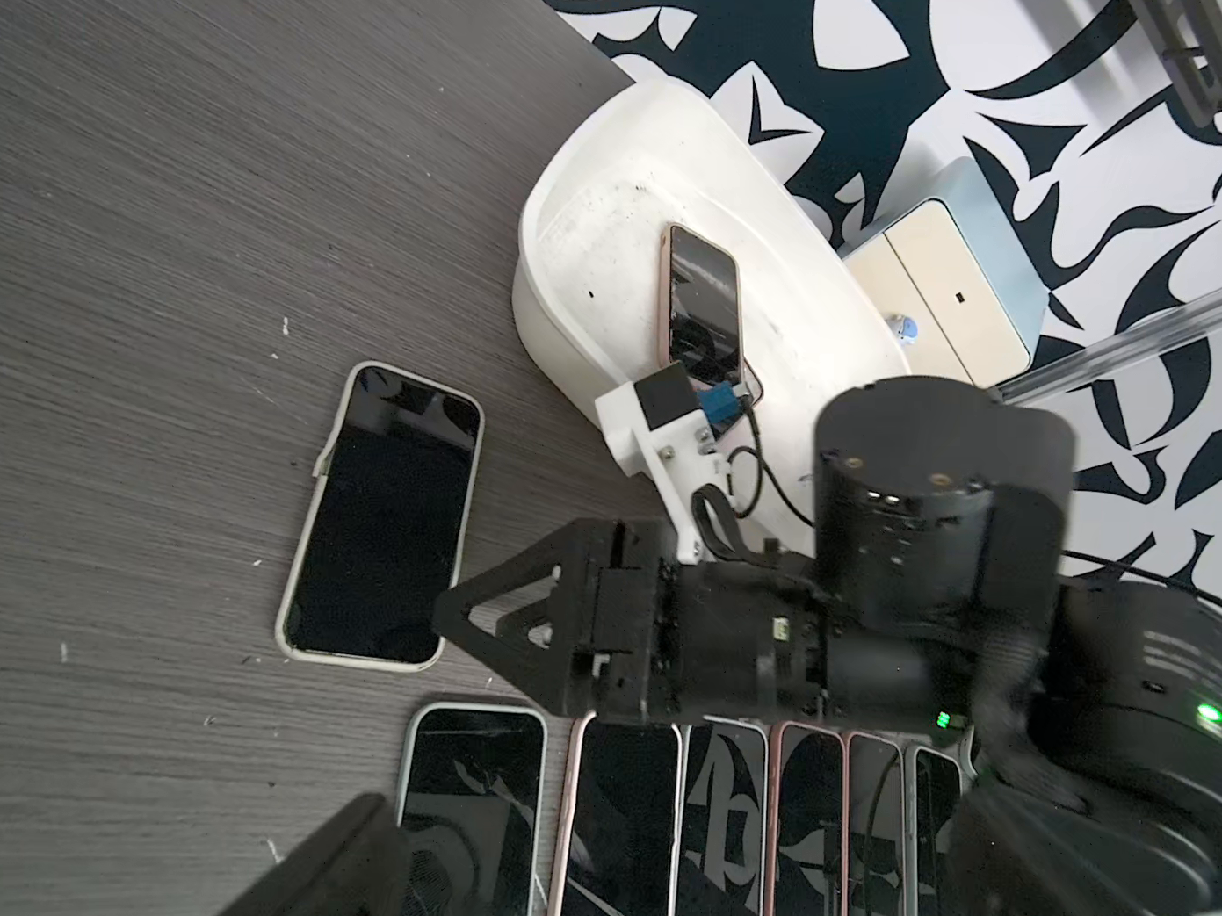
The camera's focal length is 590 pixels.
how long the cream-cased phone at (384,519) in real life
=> 15.7 centimeters
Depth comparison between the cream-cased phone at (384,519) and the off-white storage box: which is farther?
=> the off-white storage box
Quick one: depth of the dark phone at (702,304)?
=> 48.7 centimeters
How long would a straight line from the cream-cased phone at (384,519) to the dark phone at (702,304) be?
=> 29.6 centimeters
